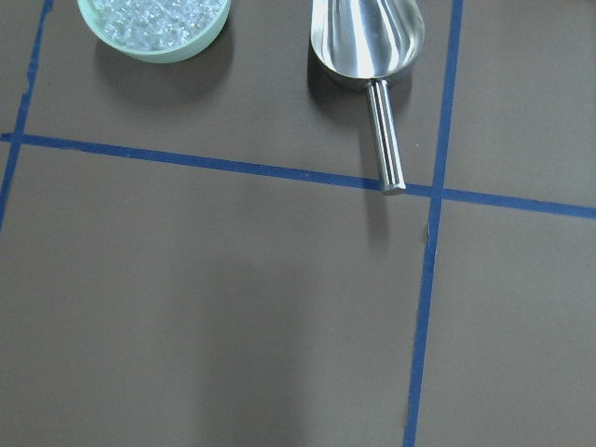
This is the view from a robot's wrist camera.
What's the spatial distance between the spot at (197, 389) and the spot at (281, 202) (cm)? Return JSON.
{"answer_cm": 18.1}

Looking at this photo, what's the depth of the spot at (281, 202) (cm)? Return JSON.
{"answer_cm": 39.4}

does the camera sit more than 90cm from the spot at (557, 272)
Return JSON.
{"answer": false}

what is distance of the spot at (387, 427) to the camera
Report lengths in cm. Return JSON.
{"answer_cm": 36.7}

Distance of the spot at (185, 109) from the lens (cm)? Return JSON.
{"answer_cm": 40.9}

What's the camera depth reading for the spot at (362, 269) (cm)? Return JSON.
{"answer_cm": 38.4}

What distance is the spot at (277, 354) from the camera at (cm)? Return JSON.
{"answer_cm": 37.8}

